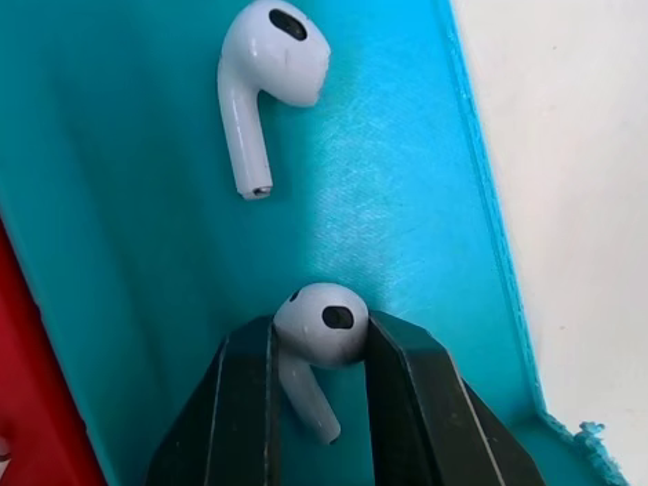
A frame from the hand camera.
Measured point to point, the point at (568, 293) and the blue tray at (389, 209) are 45 millimetres apart.
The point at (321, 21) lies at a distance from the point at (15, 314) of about 70 millimetres.
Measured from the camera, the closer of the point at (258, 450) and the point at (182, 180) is the point at (258, 450).
